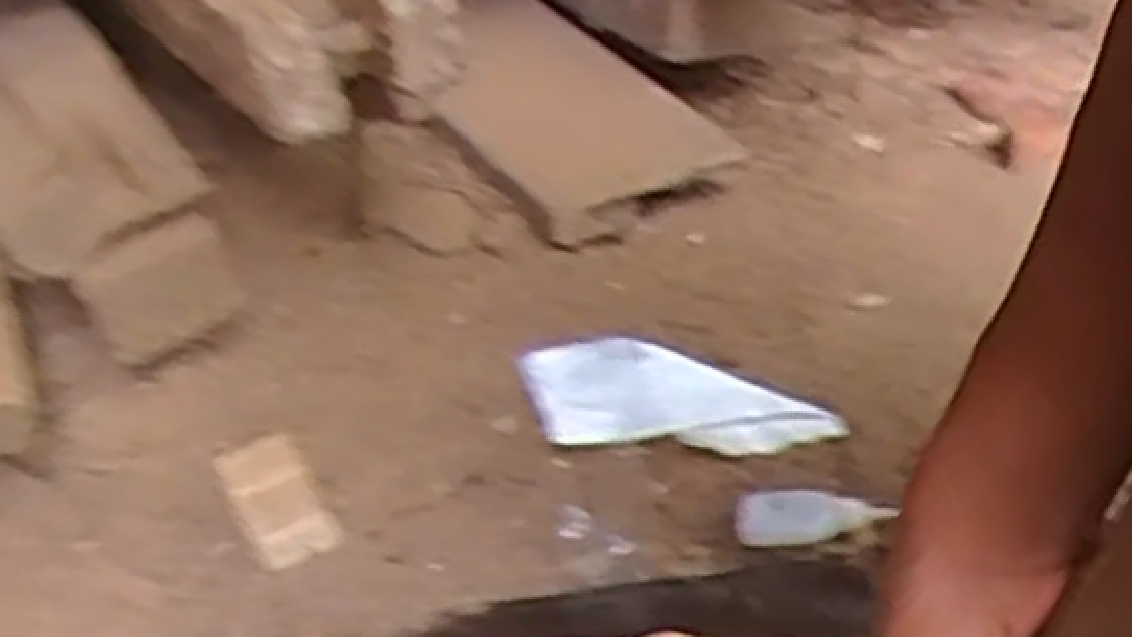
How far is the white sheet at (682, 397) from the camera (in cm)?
83.8
